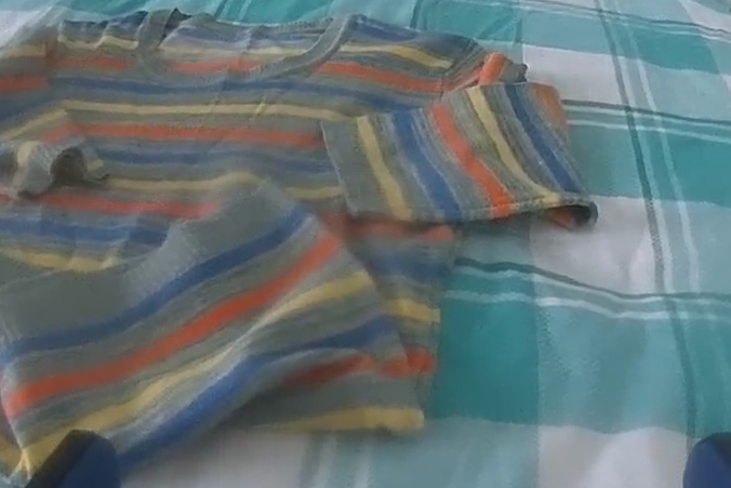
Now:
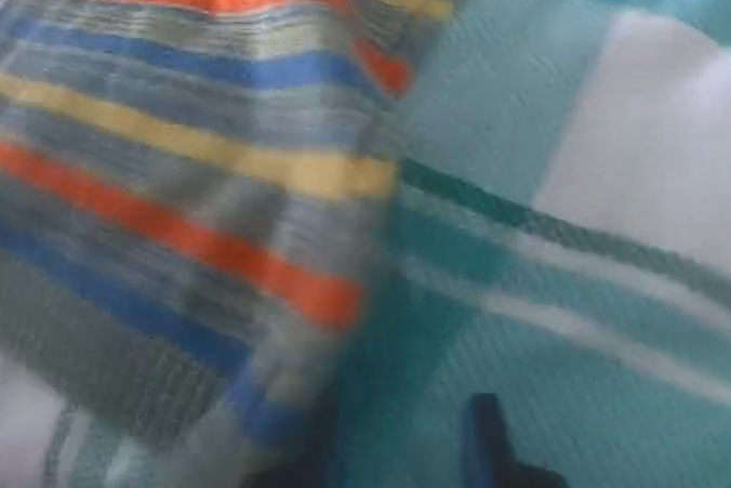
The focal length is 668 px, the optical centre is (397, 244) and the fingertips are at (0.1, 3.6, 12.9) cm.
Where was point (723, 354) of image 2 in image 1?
out of view
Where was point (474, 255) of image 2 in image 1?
out of view
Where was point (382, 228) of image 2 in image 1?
out of view
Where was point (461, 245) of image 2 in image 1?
out of view
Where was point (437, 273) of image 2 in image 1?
out of view
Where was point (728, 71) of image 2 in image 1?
[616, 454]
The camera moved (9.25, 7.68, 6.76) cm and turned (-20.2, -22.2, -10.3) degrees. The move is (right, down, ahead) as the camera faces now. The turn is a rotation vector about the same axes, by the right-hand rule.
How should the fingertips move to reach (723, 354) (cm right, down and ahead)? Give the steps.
In image 1: out of view, so can't triangulate
Estimated depth: about 14.5 cm
Right of the camera: about 7.8 cm
Down from the camera: about 2.6 cm
Offset = (right, down, depth) - fingertips = (7.8, 2.6, 14.5) - (0.1, 3.6, 12.9) = (7.7, -1.0, 1.6) cm
Between the fingers? no
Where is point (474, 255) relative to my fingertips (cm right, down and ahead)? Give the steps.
In image 1: out of view, so can't triangulate
Estimated depth: about 16.7 cm
Right of the camera = (x - centre x) * depth / focal length = (474 - 397) * 16.7 / 668 = 1.9 cm
Down from the camera = (y - centre y) * depth / focal length = (255 - 244) * 16.7 / 668 = 0.3 cm
Offset = (right, down, depth) - fingertips = (1.9, 0.3, 16.7) - (0.1, 3.6, 12.9) = (1.8, -3.3, 3.8) cm
Between the fingers? no
